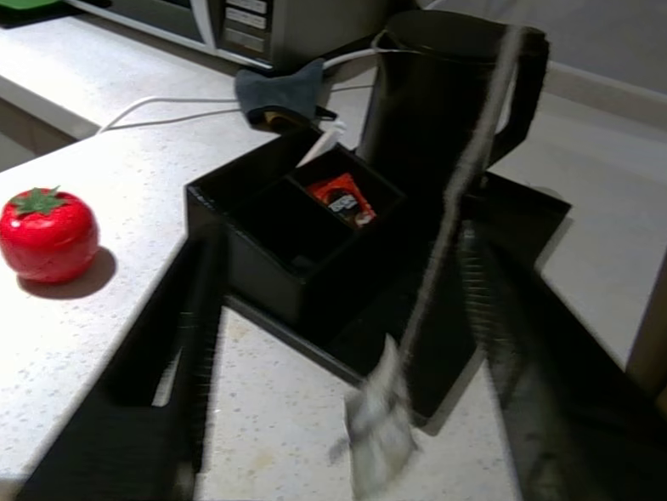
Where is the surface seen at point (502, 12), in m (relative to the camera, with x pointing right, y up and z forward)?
(0.268, 0.382, 0.901)

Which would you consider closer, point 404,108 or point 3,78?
point 404,108

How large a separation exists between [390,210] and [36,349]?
0.297 metres

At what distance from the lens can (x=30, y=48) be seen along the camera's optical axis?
79.2cm

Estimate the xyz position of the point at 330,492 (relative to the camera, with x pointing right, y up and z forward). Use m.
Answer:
(-0.002, -0.150, 0.338)

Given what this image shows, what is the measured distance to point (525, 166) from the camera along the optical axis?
698mm

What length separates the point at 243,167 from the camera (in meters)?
0.455

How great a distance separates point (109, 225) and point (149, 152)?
0.448ft

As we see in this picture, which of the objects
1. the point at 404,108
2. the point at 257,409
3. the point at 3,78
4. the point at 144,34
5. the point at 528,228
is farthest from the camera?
the point at 144,34

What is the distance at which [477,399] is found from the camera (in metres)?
0.410

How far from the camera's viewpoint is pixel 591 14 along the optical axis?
2.759 feet

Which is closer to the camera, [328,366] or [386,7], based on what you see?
[328,366]

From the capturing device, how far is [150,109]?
68.5 cm

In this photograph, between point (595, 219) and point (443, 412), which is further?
point (595, 219)

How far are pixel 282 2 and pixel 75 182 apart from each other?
0.338 metres

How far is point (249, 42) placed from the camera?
2.371 feet

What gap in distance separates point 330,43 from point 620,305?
524 millimetres

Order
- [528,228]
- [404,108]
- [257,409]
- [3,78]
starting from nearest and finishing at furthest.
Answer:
[257,409] < [404,108] < [528,228] < [3,78]

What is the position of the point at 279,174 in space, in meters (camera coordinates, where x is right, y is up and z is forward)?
(-0.050, 0.069, 0.497)

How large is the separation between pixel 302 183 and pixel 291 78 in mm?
273

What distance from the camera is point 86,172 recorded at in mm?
563

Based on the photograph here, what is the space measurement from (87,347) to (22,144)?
56.4 centimetres

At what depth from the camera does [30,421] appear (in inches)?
13.41
